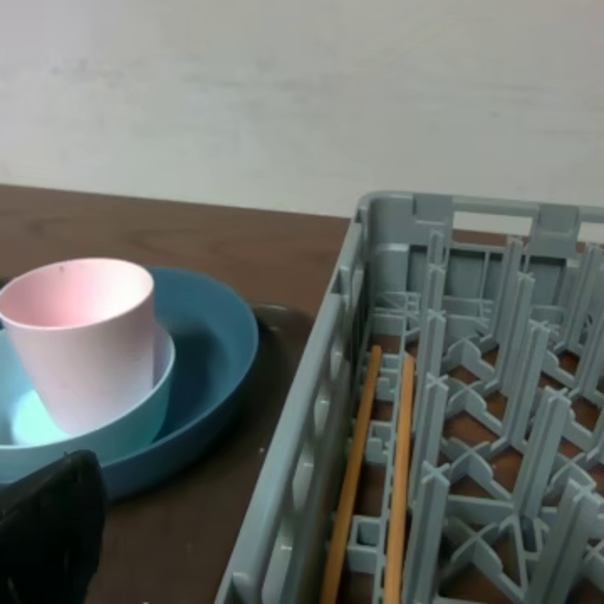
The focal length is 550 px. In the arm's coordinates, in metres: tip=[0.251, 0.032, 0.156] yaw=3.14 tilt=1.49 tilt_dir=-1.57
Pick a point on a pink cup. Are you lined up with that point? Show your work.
Pink cup: pixel (74, 309)
Where the gripper would land if lowered straight down: below the image
Gap right in the image ≈ -0.167 m
Gap up in the image ≈ 0.204 m
Image right, in the arm's axes = (cos(yaw), sin(yaw)) = (cos(3.14), sin(3.14)) = (-1.000, 0.002)
Image up, in the arm's axes = (-sin(yaw), cos(yaw)) = (-0.002, -1.000)
Move = gap right × image right + gap up × image up = -0.167 × (-1.000, 0.002) + 0.204 × (-0.002, -1.000) = (0.167, -0.204) m
Target = tip + move = (0.251, 0.032) + (0.167, -0.204) = (0.418, -0.172) m
Distance to move = √(0.167² + (-0.204)²) = 0.264 m
Lined up (within 0.02 m)? 0.264 ≥ 0.02, so no
